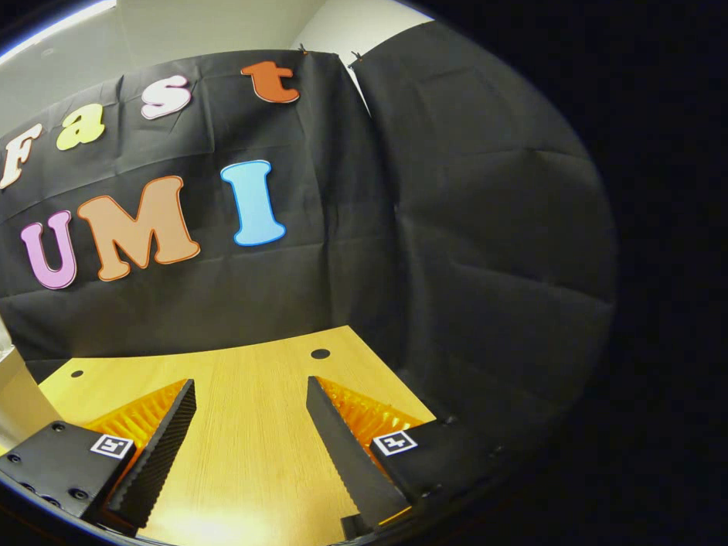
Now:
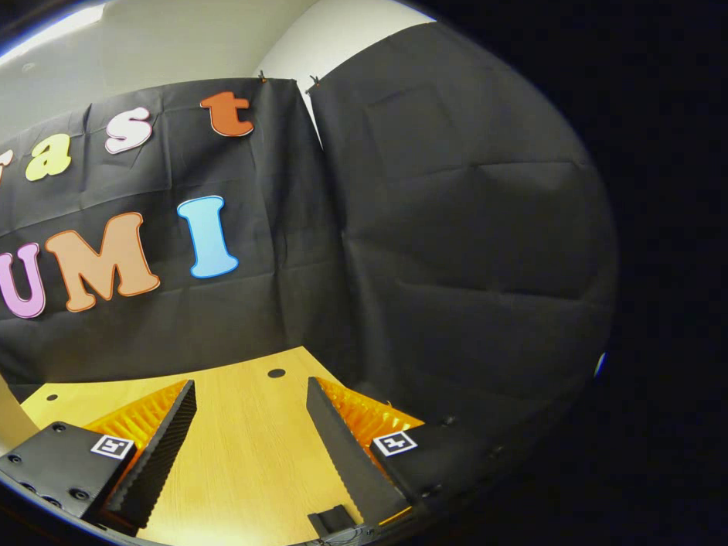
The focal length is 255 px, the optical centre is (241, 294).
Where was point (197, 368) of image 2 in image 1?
[236, 344]
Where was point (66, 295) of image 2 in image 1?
[99, 263]
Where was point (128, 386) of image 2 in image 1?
[159, 363]
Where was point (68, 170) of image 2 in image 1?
[102, 137]
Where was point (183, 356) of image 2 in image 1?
[222, 331]
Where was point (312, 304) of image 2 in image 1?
[361, 280]
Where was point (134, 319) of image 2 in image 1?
[171, 290]
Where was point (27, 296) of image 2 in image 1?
[57, 266]
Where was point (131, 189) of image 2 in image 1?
[170, 153]
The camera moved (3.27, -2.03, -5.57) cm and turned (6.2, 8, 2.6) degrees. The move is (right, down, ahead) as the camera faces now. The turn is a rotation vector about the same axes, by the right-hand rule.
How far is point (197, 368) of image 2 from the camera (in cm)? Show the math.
Match in image 1: (236, 344)
Lens distortion: too large to triangulate
Depth ≈ 87.9 cm
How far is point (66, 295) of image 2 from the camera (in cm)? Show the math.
Match in image 1: (99, 263)
Lens distortion: too large to triangulate
Depth ≈ 77.1 cm
